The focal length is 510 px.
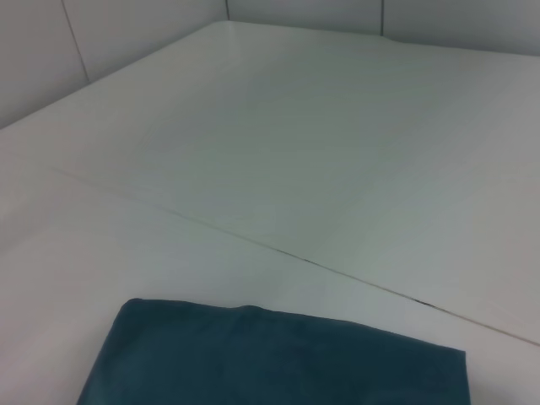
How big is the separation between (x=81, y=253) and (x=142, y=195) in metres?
0.11

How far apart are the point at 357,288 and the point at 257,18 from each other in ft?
2.71

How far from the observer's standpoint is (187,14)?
108.5 centimetres

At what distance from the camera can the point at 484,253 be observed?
0.47 meters

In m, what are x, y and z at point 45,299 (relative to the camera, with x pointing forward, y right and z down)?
(0.489, -0.218, 0.090)

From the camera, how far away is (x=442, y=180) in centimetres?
56.9

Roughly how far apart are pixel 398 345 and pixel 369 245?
0.12 meters

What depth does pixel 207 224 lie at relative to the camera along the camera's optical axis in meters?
0.55

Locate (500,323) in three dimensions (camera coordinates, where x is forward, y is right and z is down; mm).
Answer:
(403, 176, 93)

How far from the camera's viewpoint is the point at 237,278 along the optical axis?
0.48 metres

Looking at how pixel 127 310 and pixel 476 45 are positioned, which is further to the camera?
pixel 476 45

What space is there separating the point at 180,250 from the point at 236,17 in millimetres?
779

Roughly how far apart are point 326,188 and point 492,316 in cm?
23.4

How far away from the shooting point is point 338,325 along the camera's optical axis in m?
0.42

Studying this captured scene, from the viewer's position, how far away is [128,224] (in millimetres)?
571

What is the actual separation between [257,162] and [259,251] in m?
0.17

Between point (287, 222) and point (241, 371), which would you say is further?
point (287, 222)

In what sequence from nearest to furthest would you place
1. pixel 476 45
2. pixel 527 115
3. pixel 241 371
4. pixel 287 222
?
pixel 241 371, pixel 287 222, pixel 527 115, pixel 476 45

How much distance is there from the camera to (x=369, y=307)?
0.43 metres

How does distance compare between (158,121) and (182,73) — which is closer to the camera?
(158,121)

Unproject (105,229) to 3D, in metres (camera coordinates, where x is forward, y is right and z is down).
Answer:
(0.570, -0.188, 0.028)

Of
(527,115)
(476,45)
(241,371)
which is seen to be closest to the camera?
(241,371)

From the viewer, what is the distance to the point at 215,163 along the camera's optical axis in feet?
2.16
